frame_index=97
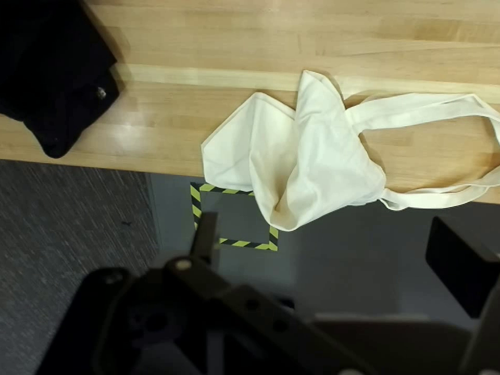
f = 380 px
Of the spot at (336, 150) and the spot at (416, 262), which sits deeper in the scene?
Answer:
The spot at (416, 262)
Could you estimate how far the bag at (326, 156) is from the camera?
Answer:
1.8 ft
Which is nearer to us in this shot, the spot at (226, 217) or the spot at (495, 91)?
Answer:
The spot at (495, 91)
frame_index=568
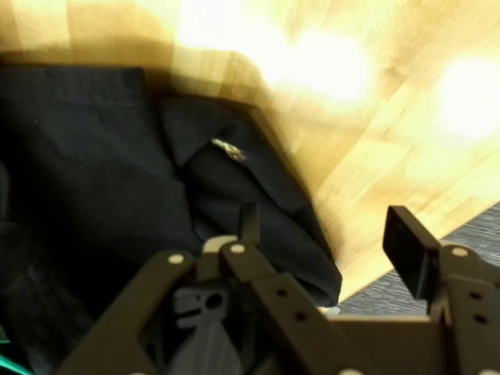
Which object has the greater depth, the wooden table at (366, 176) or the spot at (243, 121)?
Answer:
The wooden table at (366, 176)
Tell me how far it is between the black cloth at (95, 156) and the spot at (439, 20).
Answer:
0.6 ft
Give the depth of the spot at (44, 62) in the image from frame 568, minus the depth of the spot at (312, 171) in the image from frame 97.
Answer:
-1.1 ft
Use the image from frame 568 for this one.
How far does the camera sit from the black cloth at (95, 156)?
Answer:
0.7 ft
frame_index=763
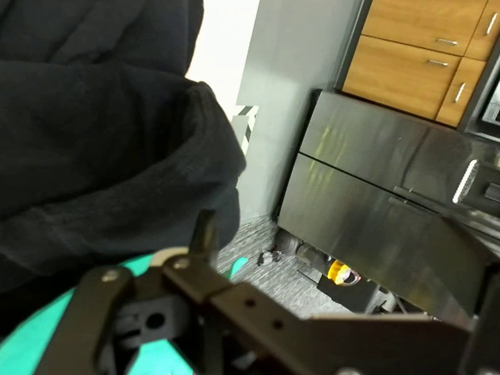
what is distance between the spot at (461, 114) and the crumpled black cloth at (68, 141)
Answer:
5.8 ft
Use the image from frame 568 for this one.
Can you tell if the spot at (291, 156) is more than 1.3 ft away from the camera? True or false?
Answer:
False
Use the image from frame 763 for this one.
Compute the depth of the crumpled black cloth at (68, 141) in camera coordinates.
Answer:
0.6 ft
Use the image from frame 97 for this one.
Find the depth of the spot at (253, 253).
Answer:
7.3 ft
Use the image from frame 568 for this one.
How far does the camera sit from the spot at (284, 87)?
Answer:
0.7 ft
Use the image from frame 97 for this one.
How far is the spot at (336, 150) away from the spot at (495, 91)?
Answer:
0.7 ft
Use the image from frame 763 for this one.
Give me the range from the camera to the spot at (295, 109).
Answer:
6.1 ft
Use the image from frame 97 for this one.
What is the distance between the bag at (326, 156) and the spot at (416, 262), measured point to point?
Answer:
5.6 ft
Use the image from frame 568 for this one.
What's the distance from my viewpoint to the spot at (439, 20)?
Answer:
0.5 ft
